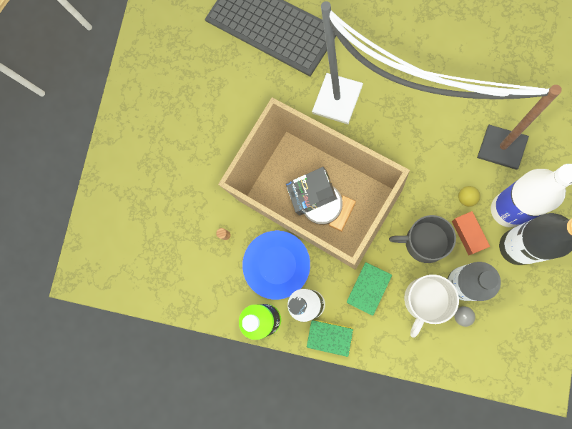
Let me know the depth of the mug at <428, 239>. Answer in a sentence.
In this image, the depth of the mug at <428, 239> is roughly 1.035 m.
Quick one: the spot at pixel <286, 365> or the plate at <276, 264>, which is farther out from the camera? Answer in a sentence.
Of the plate at <276, 264> and the spot at pixel <286, 365>, the more distant from the viewpoint is the spot at pixel <286, 365>.
how far away is the bottle at <259, 321> from the camera in this shot
Answer in a sentence.
The camera is separated from the bottle at <259, 321> by 0.930 m.
